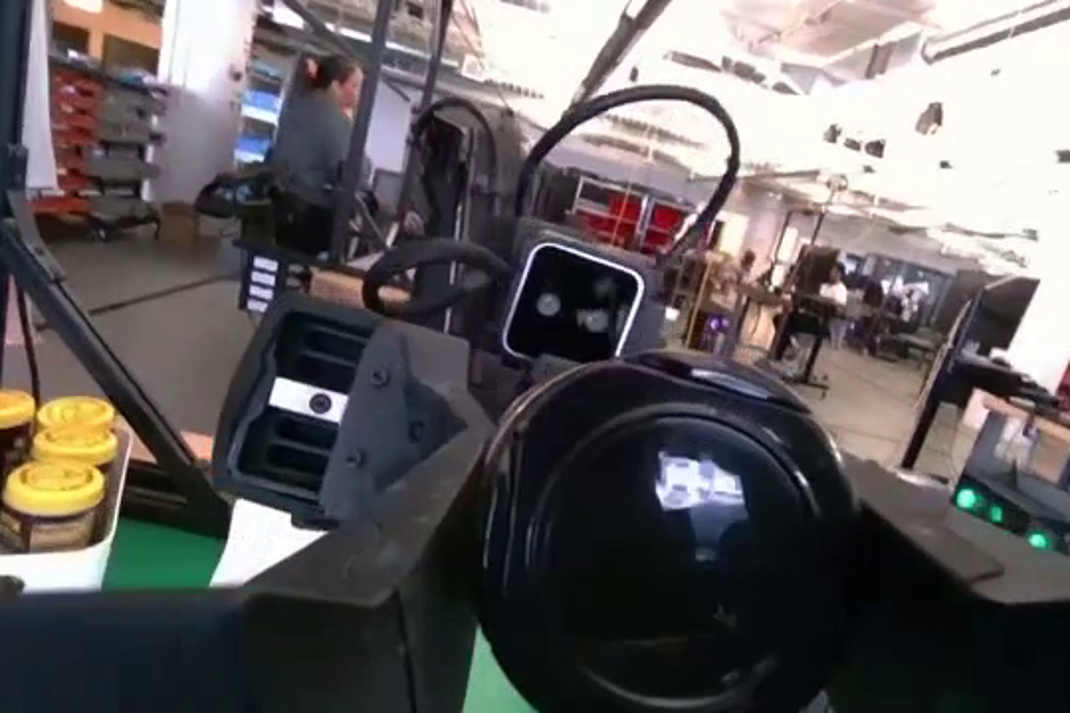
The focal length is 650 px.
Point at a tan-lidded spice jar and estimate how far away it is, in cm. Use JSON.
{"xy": [52, 496], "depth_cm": 41.7}
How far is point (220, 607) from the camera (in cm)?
3.7
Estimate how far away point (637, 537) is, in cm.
7.8
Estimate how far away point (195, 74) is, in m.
3.53
